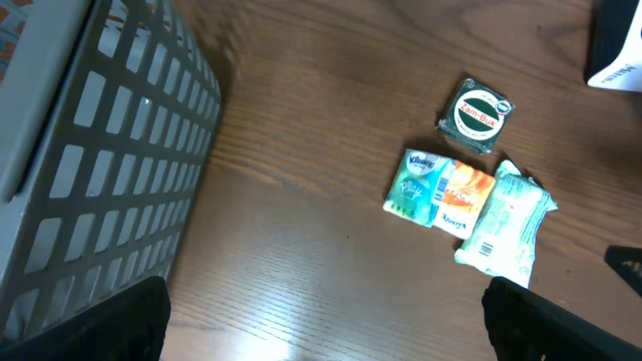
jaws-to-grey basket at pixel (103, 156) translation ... Left 12.2 cm, up 0.5 cm, forward 9.6 cm
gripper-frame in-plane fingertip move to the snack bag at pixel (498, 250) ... Right 18.7 cm, down 14.8 cm
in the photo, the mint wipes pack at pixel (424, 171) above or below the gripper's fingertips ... Above
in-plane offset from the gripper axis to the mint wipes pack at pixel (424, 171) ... Right 10.6 cm, down 7.0 cm
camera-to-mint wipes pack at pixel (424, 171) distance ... 34.2 cm
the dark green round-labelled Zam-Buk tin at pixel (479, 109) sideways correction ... Right 17.3 cm
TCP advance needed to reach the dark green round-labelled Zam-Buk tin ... 28.8 cm
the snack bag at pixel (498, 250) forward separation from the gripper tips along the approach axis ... 21.0 cm
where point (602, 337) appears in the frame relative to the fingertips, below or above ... Below
